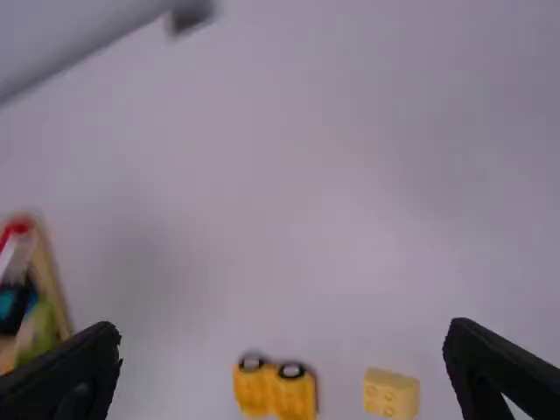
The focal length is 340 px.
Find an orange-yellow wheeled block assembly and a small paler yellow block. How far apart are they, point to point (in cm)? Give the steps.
Orange-yellow wheeled block assembly: pixel (273, 390), depth ≈ 36.1 cm
Small paler yellow block: pixel (391, 395), depth ≈ 30.9 cm
Gap across the image ≈ 11.1 cm
Depth gap = 36.1 − 30.9 = 5.2 cm
Straight-line distance = √(gap across the image² + depth gap²) = √(11.1² + 5.2²) = 12.3 cm
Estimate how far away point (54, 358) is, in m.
0.071
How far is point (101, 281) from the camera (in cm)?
49.1
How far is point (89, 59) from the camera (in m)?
0.438
